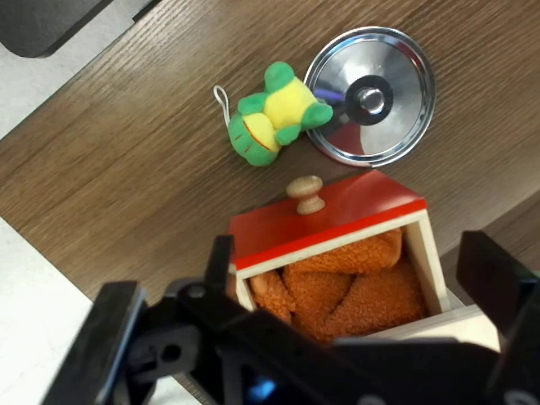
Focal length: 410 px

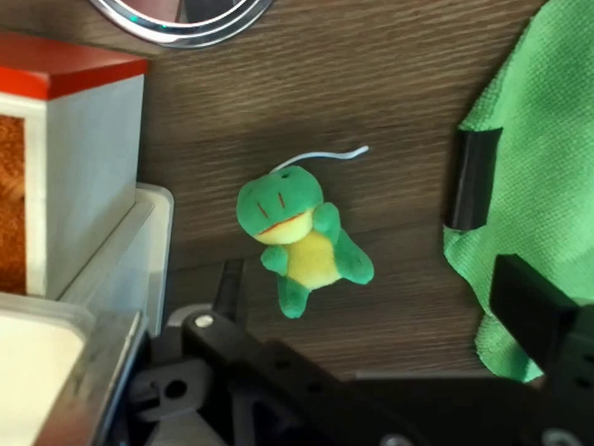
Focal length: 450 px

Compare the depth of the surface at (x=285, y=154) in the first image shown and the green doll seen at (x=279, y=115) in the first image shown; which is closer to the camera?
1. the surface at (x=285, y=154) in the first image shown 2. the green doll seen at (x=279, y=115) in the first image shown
2. the green doll seen at (x=279, y=115) in the first image shown
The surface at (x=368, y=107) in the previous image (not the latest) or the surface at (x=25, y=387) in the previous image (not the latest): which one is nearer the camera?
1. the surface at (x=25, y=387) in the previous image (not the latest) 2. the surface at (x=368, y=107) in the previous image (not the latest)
2. the surface at (x=368, y=107) in the previous image (not the latest)
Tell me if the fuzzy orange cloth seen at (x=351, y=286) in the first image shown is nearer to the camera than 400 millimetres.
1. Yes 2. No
1. Yes
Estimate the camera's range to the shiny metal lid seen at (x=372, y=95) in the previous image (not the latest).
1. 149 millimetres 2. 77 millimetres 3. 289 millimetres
3. 289 millimetres
